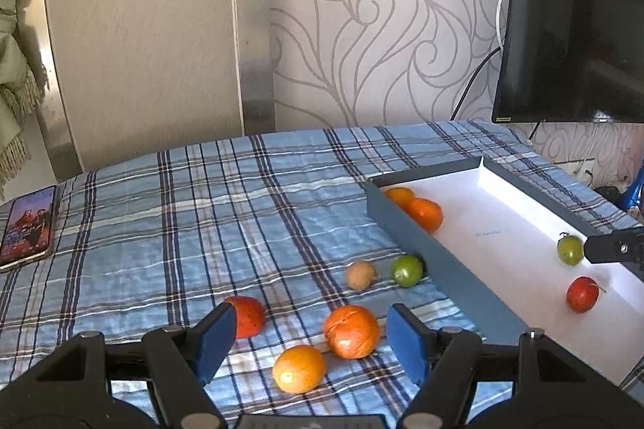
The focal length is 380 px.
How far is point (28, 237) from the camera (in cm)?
35.3
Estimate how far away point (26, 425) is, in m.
0.05
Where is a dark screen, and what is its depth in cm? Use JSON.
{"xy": [585, 24], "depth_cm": 60.7}
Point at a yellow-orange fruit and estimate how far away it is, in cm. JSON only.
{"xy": [299, 368], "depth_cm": 22.4}
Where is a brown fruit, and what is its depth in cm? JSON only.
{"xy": [360, 275], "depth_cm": 30.2}
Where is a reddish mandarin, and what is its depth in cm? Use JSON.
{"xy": [352, 332], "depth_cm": 24.3}
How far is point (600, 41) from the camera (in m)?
0.65
